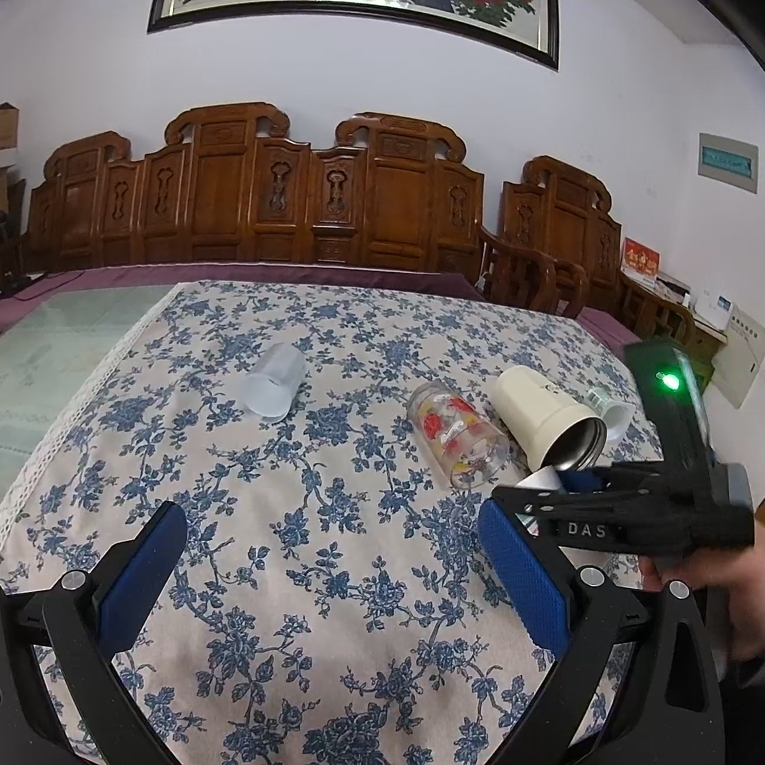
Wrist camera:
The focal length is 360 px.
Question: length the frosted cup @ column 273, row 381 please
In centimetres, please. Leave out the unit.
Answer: 8.8

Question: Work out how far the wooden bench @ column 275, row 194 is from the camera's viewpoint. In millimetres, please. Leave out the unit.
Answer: 1225

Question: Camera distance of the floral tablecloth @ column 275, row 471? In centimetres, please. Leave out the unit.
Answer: 32.5

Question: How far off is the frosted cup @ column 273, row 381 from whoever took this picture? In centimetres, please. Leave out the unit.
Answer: 36.3

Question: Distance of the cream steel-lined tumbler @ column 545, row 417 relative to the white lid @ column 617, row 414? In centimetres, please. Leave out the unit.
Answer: 18.7

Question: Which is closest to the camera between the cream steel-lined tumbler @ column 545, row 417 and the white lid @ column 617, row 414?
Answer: cream steel-lined tumbler

